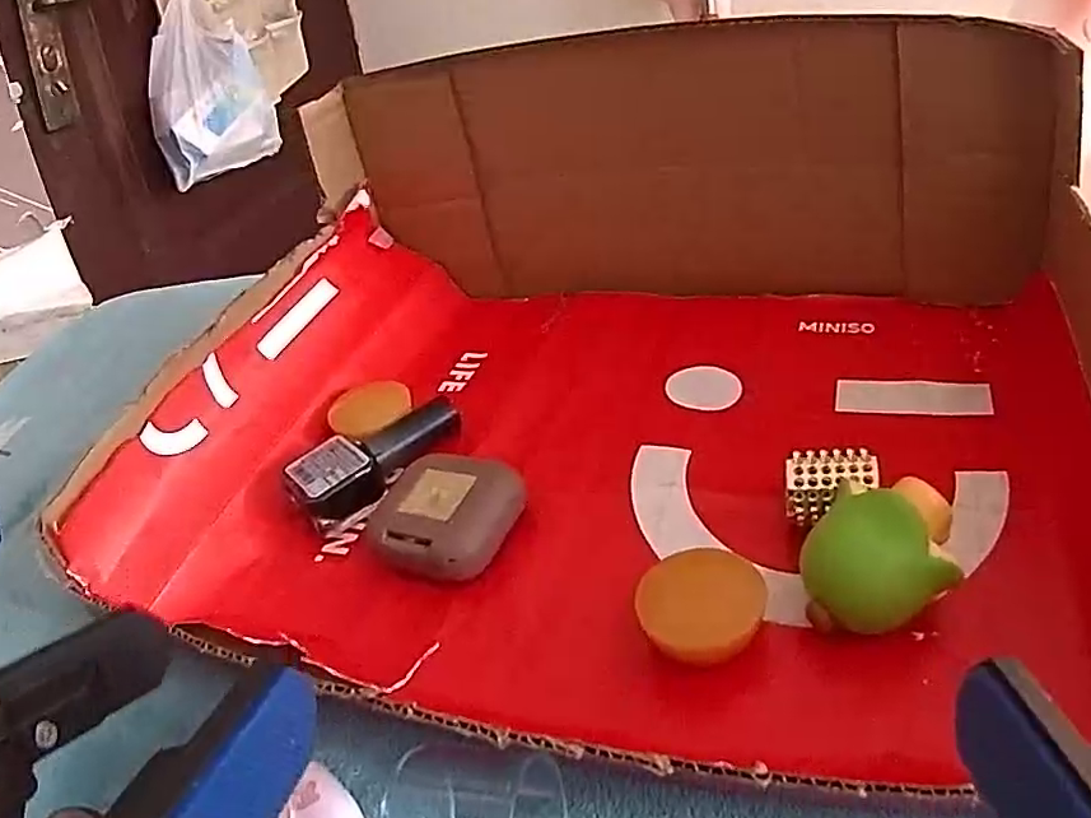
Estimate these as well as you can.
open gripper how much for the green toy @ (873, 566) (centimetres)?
About 4.1 centimeters
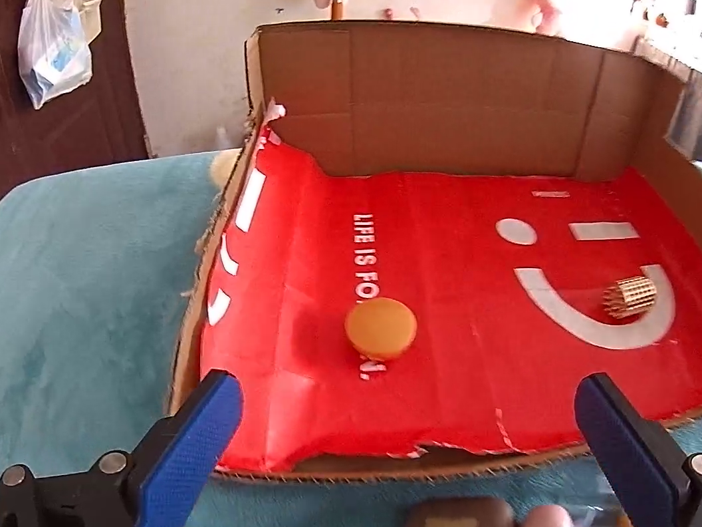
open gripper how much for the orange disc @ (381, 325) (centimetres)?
About 3.8 centimeters
